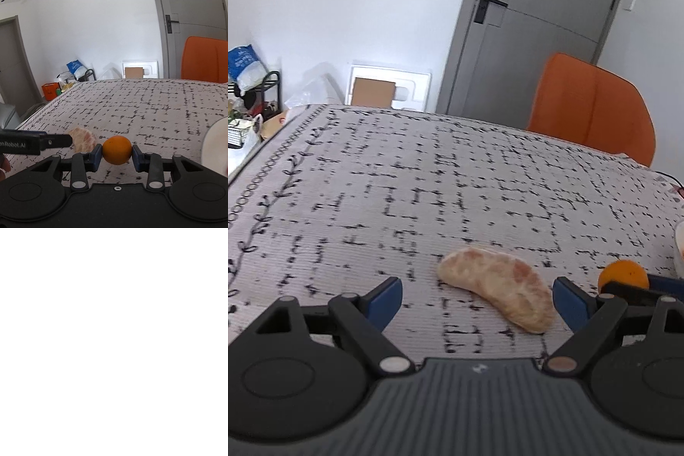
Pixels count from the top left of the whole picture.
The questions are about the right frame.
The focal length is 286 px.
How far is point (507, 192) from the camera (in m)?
0.300
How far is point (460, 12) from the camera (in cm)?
123.3
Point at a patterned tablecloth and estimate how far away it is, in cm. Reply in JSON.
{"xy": [405, 173], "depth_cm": 28.2}
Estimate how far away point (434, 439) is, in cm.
3.8
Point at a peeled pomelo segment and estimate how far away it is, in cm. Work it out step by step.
Position in the image: (500, 287)
Opposite edges: (451, 252), (554, 314)
Span in the image = sqrt((554 - 451)**2 + (314 - 252)**2) = 120 px
True span ~ 8.4 cm
Depth = focal length * true span / span in the image = 286 * 8.4 / 120 = 20.0 cm
